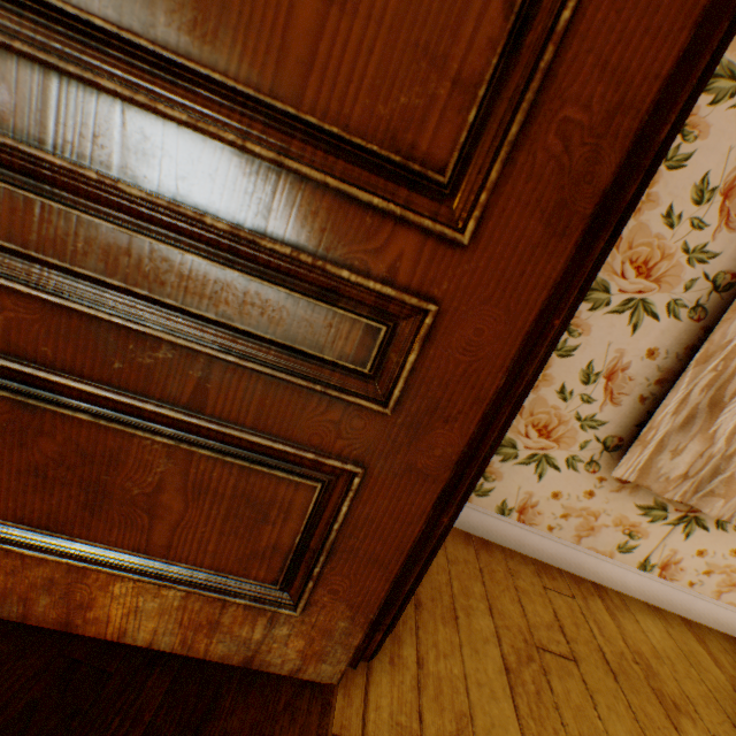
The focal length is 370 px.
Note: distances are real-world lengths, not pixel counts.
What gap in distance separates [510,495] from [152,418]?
5.60 feet

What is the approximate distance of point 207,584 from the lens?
36.2 inches

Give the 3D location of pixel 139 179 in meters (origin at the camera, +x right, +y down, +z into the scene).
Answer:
(-0.38, -0.31, 0.61)

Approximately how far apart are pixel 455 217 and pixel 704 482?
6.24ft

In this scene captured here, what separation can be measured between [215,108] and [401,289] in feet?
1.38

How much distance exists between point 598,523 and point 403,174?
2.02 m

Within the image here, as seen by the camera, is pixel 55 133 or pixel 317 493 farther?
pixel 317 493

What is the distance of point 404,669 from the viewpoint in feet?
3.86

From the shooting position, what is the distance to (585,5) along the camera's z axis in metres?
0.56

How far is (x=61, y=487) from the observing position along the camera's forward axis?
79cm

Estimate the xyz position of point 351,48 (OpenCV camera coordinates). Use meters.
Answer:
(-0.03, -0.48, 0.56)

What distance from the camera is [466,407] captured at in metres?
0.78

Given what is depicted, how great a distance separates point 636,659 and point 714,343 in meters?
1.38

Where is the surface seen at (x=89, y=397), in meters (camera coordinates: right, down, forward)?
(-0.56, 0.06, 0.74)

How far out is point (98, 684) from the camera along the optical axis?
2.88ft

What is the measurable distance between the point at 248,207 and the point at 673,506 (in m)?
2.29

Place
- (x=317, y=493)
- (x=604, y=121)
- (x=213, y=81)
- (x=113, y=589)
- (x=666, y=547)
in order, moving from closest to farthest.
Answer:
(x=213, y=81)
(x=604, y=121)
(x=317, y=493)
(x=113, y=589)
(x=666, y=547)

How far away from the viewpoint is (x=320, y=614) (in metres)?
0.97

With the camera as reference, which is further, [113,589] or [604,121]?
[113,589]

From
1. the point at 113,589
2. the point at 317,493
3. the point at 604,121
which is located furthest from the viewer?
the point at 113,589

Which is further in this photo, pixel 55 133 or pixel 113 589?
pixel 113 589

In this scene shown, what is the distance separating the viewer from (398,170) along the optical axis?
629 millimetres

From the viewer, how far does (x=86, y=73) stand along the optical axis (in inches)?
21.7
